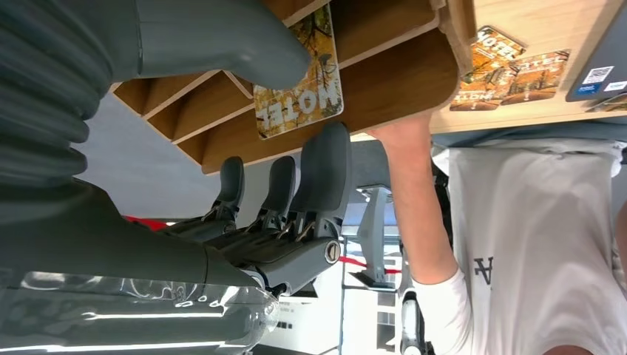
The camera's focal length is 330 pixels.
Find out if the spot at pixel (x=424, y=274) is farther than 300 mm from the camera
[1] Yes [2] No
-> [1] Yes
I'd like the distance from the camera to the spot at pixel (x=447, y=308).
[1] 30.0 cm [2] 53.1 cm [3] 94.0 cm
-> [2] 53.1 cm
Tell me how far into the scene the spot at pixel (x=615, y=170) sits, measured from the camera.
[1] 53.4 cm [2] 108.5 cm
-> [1] 53.4 cm
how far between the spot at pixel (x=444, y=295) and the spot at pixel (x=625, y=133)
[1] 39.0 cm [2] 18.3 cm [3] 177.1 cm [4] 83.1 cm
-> [1] 39.0 cm
